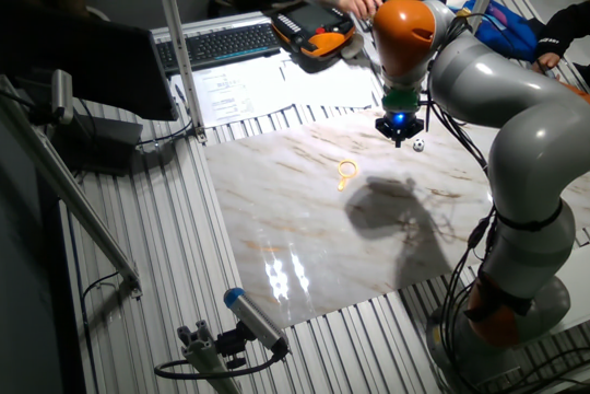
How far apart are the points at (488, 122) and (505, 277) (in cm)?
28.7
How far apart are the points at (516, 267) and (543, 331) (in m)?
0.170
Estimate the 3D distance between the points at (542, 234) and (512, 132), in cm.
19.4
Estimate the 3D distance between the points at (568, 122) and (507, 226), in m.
0.210
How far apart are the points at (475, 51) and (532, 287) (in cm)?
43.5
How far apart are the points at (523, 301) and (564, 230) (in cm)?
16.2
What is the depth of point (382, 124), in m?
1.278
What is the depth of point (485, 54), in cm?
86.9
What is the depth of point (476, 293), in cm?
97.2
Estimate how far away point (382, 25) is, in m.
0.984
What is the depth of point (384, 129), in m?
1.287
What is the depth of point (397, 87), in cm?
110.9
